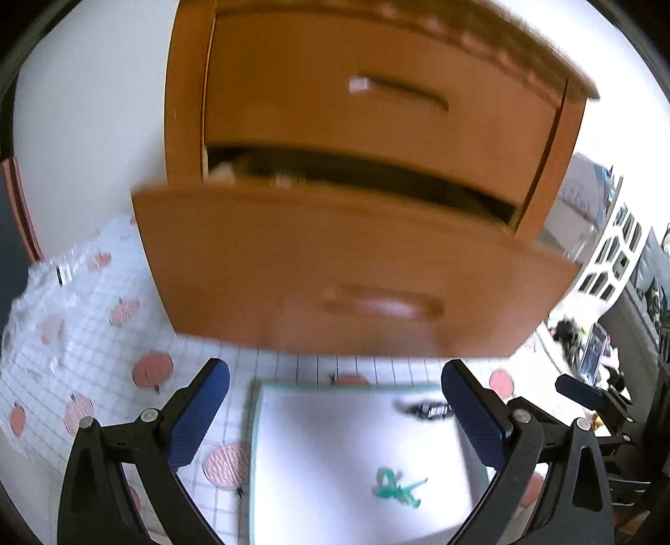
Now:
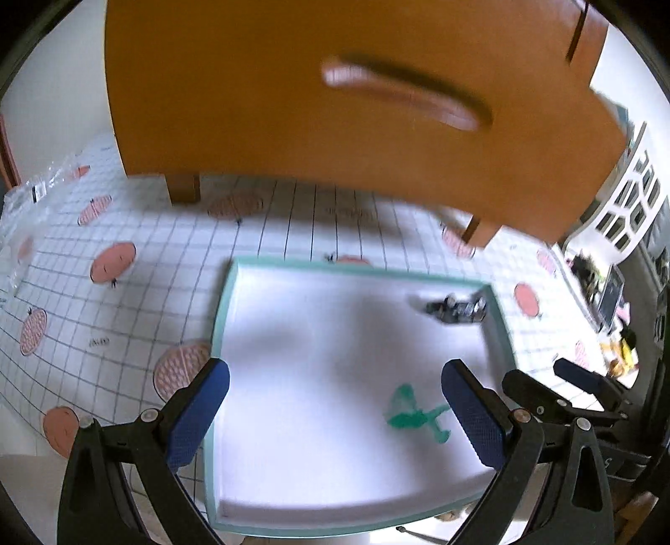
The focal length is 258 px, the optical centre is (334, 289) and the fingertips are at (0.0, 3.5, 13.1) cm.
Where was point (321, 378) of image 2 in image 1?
[324, 466]
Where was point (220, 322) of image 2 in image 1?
[255, 430]
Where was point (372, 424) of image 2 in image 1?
[361, 498]
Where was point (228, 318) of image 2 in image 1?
[260, 426]
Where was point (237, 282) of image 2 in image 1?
[263, 400]
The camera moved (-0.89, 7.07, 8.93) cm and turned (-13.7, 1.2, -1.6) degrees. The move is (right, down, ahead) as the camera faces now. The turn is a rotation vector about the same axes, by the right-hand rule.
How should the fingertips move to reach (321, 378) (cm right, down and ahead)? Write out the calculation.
Match in image 1: (324, 466)
Lens distortion: too large to triangulate
Estimated depth ≈ 21.0 cm
Right of the camera ≈ -1.1 cm
Down from the camera ≈ 7.6 cm
Offset = (right, down, depth) - fingertips = (-1.1, 7.6, 21.0) - (0.0, 3.5, 13.1) = (-1.1, 4.1, 7.9) cm
Would the fingertips close on that exact spot? no
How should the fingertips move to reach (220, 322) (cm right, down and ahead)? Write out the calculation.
Match in image 1: (255, 430)
Lens distortion: too large to triangulate
Estimated depth ≈ 19.6 cm
Right of the camera ≈ -9.3 cm
Down from the camera ≈ 2.7 cm
Offset = (right, down, depth) - fingertips = (-9.3, 2.7, 19.6) - (0.0, 3.5, 13.1) = (-9.3, -0.8, 6.5) cm
Would the fingertips close on that exact spot? no
